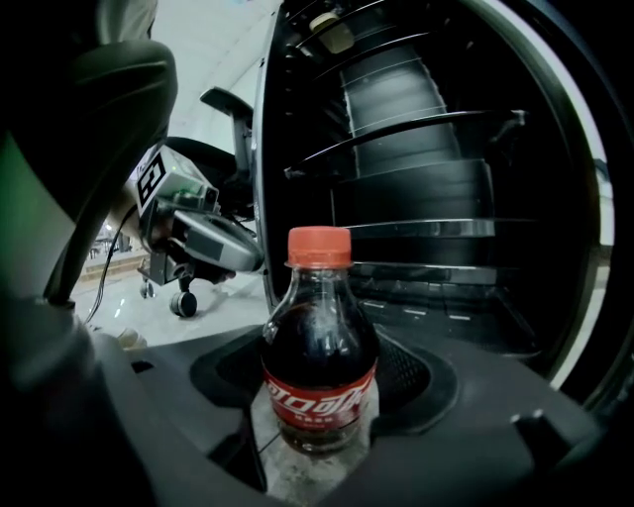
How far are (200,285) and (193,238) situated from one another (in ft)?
1.81

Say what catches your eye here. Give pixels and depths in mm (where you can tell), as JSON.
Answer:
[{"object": "bottle", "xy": [319, 346], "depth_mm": 76}, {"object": "pale tiled floor", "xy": [296, 475]}]

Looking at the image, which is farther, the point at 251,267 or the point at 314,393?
the point at 251,267

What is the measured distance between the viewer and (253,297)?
414 mm

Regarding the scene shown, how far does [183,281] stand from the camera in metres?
0.29

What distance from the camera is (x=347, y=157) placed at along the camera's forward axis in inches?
14.86

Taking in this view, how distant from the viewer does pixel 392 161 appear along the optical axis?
13.56 inches

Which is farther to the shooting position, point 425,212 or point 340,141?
point 340,141

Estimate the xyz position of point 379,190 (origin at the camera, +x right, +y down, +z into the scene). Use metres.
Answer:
(0.120, -0.123, 0.265)

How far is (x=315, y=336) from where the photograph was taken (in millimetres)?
79

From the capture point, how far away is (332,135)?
1.080ft

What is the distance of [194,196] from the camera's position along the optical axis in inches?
6.04

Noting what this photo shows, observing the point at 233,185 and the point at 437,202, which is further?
the point at 233,185

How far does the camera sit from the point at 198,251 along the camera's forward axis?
12.9 centimetres

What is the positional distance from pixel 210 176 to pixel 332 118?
0.42 meters

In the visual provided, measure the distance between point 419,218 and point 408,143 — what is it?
0.25m

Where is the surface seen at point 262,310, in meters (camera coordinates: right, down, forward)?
(-0.139, 0.140, 0.345)

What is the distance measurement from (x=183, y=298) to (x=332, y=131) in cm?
56.8
